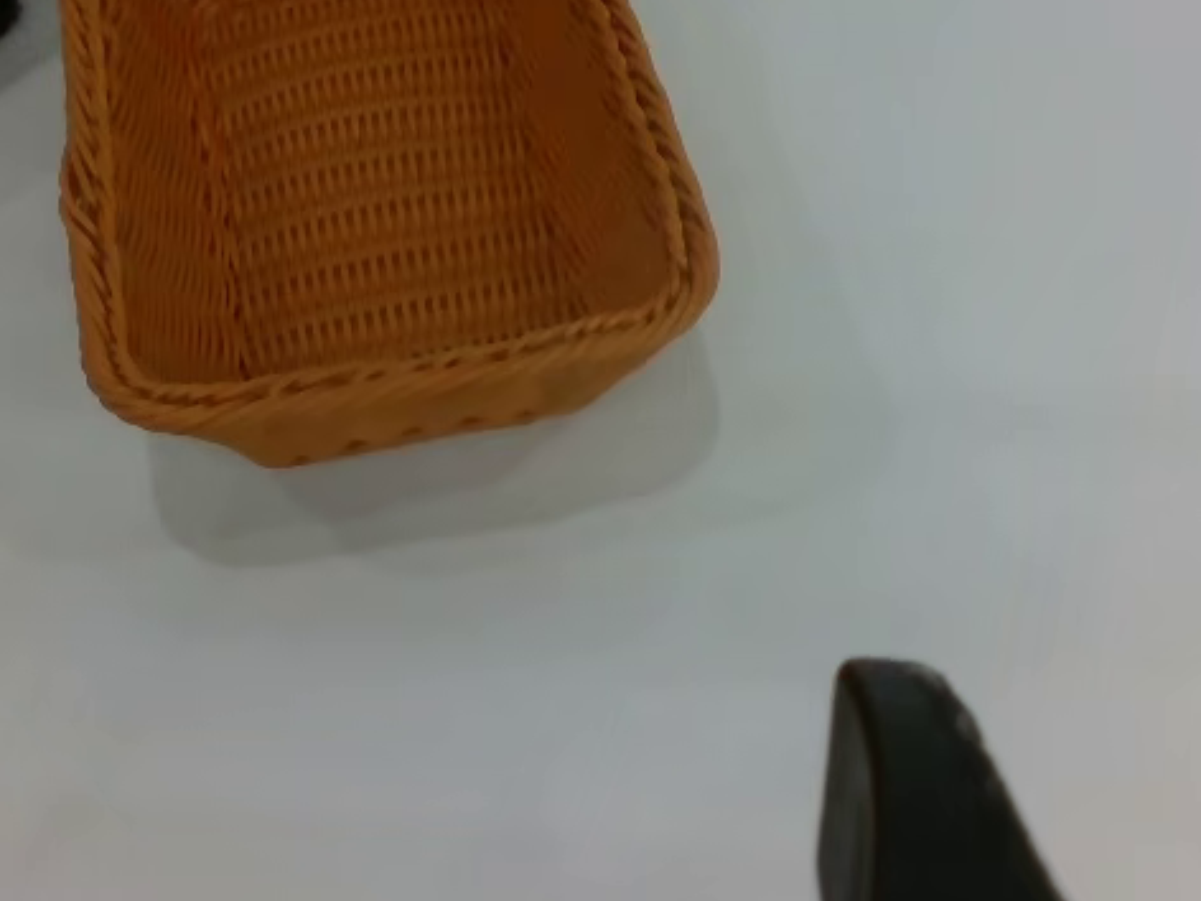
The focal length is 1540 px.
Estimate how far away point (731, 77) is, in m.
0.627
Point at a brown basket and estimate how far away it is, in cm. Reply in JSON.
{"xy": [370, 105], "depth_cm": 62.8}
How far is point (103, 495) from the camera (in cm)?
54.2
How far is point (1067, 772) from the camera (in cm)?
47.2
